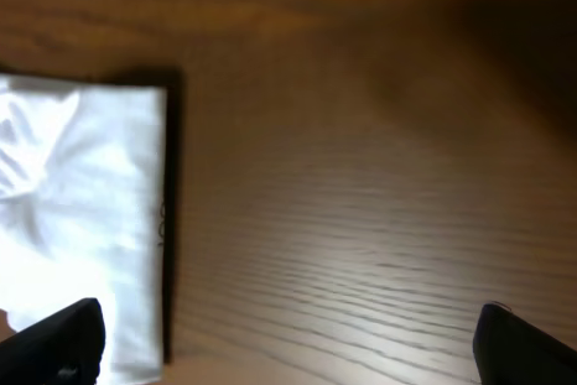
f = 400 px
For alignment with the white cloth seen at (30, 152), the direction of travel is left.
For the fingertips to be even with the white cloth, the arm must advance 15.6 centimeters.
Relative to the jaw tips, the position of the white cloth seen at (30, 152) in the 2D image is higher.
